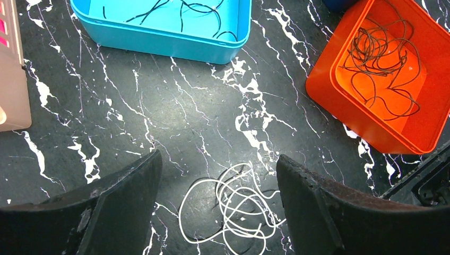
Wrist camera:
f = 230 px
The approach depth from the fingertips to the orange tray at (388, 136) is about 0.107 m.
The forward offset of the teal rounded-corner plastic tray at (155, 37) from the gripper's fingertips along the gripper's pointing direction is 0.150 m.
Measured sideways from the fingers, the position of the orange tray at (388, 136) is 0.229 m right.
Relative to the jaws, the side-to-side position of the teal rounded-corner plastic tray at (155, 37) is 0.068 m left.
